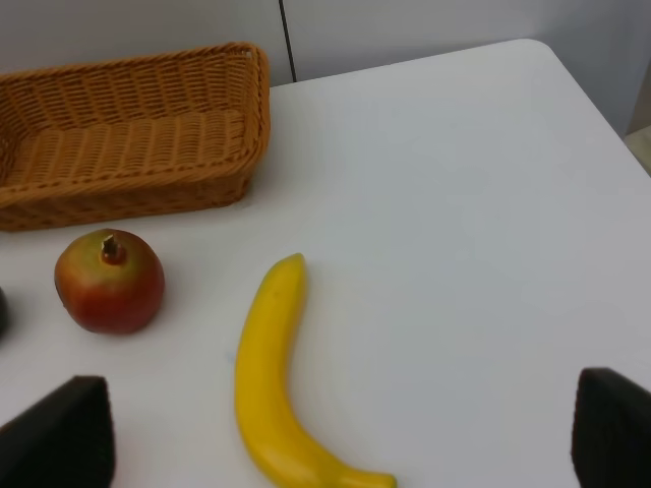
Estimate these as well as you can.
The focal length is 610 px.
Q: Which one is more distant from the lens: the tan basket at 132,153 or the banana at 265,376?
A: The tan basket is further away.
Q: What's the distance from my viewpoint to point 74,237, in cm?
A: I'd estimate 53.5 cm.
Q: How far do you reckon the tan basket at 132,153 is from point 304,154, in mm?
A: Around 172 mm, point to point.
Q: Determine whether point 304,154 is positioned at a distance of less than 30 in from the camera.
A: Yep.
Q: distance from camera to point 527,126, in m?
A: Somewhere near 0.565 m.
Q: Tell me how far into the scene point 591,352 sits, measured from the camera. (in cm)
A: The camera is 40.4 cm from point 591,352.
